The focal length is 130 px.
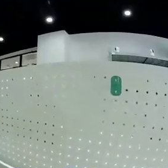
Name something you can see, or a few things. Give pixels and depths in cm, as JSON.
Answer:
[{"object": "plate", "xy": [90, 126], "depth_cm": 29.5}]

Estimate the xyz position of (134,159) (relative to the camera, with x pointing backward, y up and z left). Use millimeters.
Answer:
(-260, -169, -140)

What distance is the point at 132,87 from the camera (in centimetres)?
28.4

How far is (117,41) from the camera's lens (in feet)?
9.139

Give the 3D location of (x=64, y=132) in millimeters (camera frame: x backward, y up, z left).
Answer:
(-308, -123, 47)

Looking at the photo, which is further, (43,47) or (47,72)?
(43,47)

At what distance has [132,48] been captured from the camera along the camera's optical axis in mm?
2691

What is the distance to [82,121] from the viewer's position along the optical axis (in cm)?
30.1

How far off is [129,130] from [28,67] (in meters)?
0.322

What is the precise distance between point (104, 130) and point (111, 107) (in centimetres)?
5.7

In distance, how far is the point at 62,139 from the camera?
30.7 centimetres

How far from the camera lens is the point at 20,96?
35.1 cm

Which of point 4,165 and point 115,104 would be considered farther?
point 4,165

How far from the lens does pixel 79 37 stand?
9.795 ft

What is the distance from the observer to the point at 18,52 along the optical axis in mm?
3819

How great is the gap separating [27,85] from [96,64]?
204mm

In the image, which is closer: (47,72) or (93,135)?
(93,135)

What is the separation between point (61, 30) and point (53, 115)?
114.25 inches
